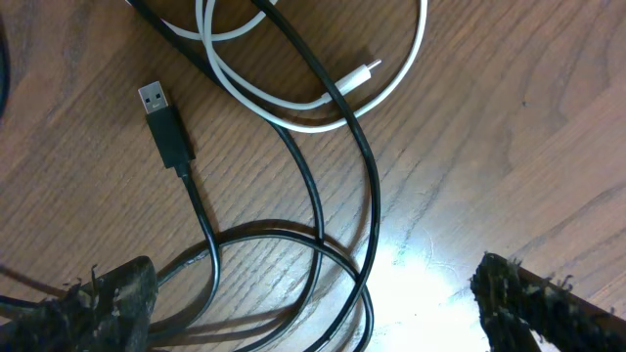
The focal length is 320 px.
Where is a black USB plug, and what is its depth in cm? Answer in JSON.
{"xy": [160, 116], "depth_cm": 14.7}
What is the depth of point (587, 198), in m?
0.173
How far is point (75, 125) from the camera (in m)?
0.152
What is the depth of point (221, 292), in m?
0.174
